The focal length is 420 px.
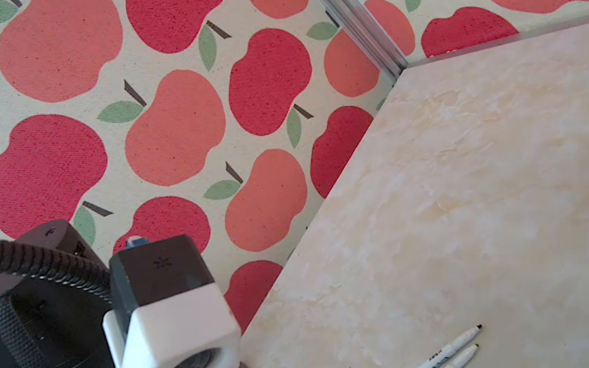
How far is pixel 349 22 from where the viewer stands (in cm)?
80.9

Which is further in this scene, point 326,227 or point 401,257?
point 326,227

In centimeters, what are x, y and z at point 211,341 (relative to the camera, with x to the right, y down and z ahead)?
(-2.6, 4.6, 12.7)

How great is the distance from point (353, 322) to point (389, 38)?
0.531m

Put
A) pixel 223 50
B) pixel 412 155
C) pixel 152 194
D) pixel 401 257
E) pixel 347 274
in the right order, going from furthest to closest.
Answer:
pixel 223 50
pixel 152 194
pixel 412 155
pixel 347 274
pixel 401 257

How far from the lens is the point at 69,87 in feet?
2.005

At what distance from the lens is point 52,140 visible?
23.78 inches

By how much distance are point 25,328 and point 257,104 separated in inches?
23.50

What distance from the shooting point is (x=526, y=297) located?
0.373 m

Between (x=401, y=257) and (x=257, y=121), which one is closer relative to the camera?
(x=401, y=257)

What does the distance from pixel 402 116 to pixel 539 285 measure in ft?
1.284

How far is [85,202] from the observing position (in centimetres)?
62.9

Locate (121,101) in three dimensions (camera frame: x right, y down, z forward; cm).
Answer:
(-27.0, -11.9, 64.6)

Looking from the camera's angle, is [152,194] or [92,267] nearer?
[92,267]

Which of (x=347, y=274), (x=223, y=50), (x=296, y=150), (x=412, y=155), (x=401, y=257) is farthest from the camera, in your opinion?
(x=296, y=150)

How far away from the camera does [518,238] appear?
0.414 metres

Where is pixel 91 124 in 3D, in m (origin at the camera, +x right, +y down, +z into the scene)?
(-0.309, -0.084, 0.628)

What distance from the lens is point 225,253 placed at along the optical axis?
2.418 ft

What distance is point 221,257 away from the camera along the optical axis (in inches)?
28.85

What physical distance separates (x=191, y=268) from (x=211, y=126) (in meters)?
0.591

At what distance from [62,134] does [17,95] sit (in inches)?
2.90

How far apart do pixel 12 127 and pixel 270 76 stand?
0.413 m

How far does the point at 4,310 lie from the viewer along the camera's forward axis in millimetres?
186
